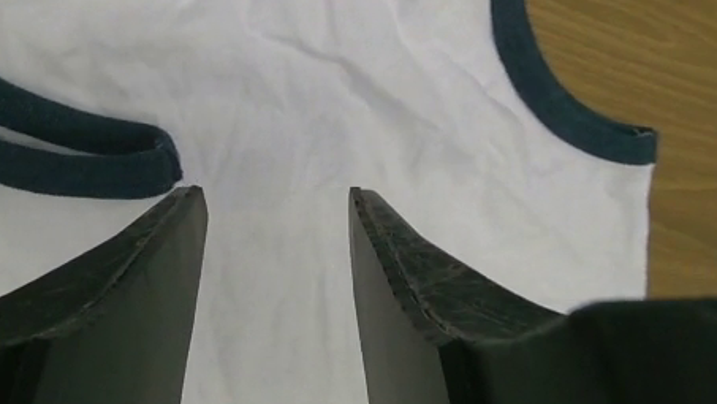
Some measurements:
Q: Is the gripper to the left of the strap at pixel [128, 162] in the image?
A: No.
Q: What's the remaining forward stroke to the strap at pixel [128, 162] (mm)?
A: Approximately 52 mm.
